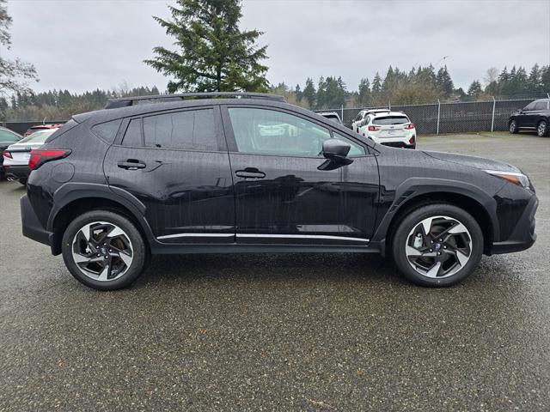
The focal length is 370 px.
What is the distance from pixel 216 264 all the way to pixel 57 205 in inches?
62.4

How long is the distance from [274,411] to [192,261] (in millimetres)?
2359

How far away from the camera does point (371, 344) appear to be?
2.43 metres

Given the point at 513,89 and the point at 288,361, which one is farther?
the point at 513,89

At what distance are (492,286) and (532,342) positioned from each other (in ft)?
2.85

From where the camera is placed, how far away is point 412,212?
3.15 m

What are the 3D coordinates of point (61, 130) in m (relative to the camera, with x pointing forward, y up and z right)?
(3.40, 0.71, -1.98)

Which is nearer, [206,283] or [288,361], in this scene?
[288,361]

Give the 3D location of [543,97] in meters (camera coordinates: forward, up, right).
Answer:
(22.50, 6.67, 16.48)

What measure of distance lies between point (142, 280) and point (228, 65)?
55.7 ft

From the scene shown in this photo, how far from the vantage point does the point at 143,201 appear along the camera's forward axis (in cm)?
314

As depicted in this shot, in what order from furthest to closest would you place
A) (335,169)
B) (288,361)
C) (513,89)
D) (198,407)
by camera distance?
(513,89) > (335,169) > (288,361) > (198,407)

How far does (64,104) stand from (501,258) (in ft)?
187

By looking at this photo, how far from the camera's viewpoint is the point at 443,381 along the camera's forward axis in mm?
2074

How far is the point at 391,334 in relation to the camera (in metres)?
2.54

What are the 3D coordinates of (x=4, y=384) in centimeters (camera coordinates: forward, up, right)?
(212, -104, -156)

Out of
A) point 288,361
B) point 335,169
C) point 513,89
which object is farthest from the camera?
point 513,89

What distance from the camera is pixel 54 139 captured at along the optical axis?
3.33 metres

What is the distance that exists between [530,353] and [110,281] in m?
3.23

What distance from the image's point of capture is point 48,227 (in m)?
3.25

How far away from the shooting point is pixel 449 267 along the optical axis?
3197 mm

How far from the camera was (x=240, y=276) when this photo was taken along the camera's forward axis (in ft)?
11.6

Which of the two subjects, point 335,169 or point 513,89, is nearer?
point 335,169
